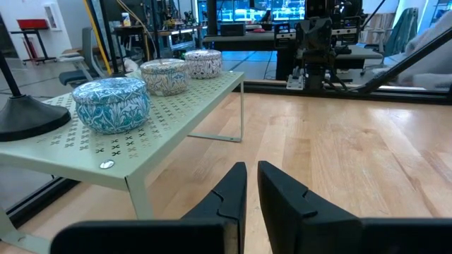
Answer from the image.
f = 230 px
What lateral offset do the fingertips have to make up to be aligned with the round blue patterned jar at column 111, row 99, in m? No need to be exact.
0.10 m to the left
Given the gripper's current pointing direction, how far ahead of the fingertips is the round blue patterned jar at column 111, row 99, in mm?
83 mm
